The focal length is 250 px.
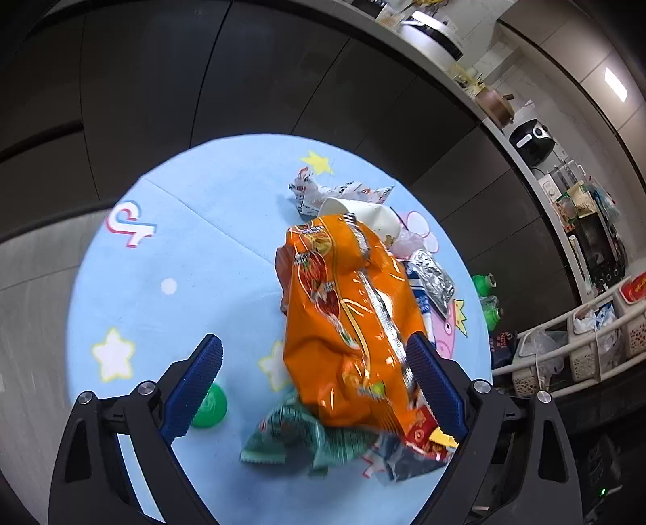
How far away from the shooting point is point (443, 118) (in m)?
0.907

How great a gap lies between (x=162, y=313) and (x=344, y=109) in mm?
847

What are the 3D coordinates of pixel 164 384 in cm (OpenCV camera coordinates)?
(-5.4, 4.0, 6.9)

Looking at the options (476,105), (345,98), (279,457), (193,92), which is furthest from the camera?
(476,105)

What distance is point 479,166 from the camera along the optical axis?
3.592ft

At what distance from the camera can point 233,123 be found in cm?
61.6

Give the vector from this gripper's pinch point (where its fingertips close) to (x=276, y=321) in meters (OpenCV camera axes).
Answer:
(-0.034, 0.008, 0.075)

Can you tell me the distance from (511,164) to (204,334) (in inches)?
58.94

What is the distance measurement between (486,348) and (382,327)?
0.315 metres

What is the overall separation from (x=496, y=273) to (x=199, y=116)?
1.556 meters

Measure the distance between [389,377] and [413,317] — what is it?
0.194 ft

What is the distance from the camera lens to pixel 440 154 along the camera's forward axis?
1.236m

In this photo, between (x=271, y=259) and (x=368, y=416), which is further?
(x=271, y=259)

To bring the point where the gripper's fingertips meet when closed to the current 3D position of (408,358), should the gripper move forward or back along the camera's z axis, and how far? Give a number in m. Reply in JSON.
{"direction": "back", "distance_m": 0.023}

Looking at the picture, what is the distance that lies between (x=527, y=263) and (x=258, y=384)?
1.434 meters

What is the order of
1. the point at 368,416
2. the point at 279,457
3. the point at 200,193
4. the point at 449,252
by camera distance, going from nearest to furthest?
the point at 368,416 → the point at 279,457 → the point at 200,193 → the point at 449,252

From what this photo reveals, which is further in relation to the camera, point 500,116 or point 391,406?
point 500,116

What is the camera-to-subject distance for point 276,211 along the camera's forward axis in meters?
0.255

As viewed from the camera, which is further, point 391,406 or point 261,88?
point 261,88

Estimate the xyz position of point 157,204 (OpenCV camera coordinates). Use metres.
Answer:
(-0.150, -0.063, 0.192)

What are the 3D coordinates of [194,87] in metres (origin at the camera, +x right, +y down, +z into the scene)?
(-0.310, -0.465, 0.440)

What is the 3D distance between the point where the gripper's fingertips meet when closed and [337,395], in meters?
0.035

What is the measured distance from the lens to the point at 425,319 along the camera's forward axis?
8.61 inches

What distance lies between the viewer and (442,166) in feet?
4.233

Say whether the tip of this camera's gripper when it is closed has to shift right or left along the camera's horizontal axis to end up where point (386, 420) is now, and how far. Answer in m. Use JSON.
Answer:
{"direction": "right", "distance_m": 0.040}

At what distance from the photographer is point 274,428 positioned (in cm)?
13.5

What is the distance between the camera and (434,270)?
32.4 cm
